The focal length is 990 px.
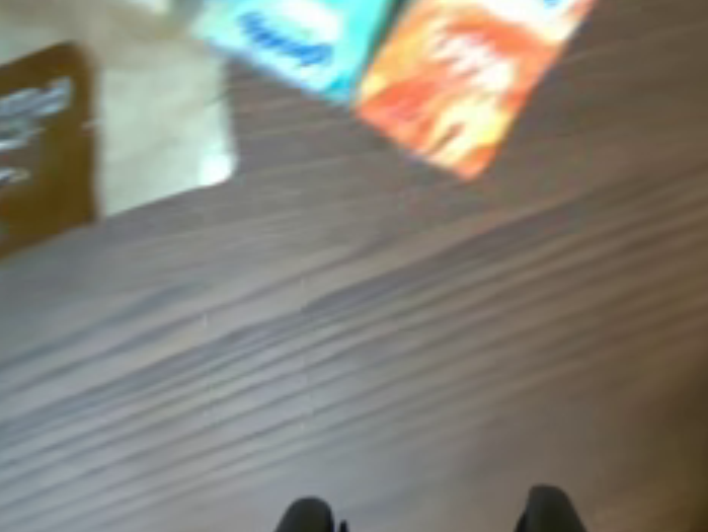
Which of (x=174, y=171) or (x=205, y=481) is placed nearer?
(x=174, y=171)

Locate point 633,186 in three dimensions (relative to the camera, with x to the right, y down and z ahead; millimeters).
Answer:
(104, -29, 360)

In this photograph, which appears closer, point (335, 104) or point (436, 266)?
point (335, 104)

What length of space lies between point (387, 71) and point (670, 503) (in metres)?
0.254

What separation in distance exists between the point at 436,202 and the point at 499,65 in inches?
2.42

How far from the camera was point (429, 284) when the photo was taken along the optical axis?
0.355m

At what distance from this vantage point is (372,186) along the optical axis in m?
0.332

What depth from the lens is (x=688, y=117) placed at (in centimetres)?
35.5

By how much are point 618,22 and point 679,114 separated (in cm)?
4.5

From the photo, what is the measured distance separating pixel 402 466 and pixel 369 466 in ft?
0.045

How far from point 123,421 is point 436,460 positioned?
12.1cm

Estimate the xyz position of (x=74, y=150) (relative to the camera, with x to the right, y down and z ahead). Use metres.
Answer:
(-0.076, -0.032, 0.274)

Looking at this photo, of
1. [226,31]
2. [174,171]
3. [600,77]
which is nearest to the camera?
[226,31]

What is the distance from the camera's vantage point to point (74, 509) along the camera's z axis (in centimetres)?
35.4

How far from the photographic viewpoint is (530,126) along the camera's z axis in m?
0.339

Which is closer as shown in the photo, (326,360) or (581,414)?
(326,360)

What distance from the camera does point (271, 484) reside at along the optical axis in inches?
14.66

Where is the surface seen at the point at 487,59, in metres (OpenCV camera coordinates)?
(0.041, -0.063, 0.294)

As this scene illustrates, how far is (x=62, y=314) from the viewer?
32.3 cm

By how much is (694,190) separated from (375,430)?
151mm

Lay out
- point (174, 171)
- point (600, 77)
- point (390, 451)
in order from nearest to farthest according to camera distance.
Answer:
point (174, 171) → point (600, 77) → point (390, 451)

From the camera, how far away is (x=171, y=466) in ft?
1.174

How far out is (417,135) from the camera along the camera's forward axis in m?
0.301
